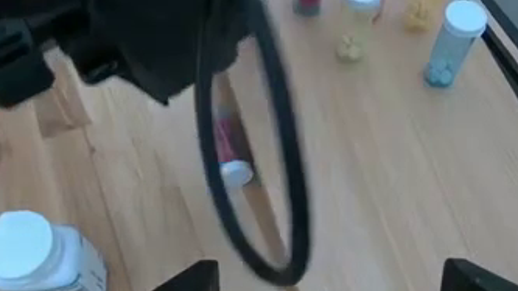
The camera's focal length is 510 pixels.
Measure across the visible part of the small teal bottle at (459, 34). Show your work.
Physical span ≈ 6.2 cm
Edge pixels: (442, 86), (471, 2)
Span in pixels = √((471 − 442)² + (86 − 2)²) = 89 px
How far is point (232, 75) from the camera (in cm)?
37.0
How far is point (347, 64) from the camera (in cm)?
37.6
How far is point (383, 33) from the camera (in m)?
0.389
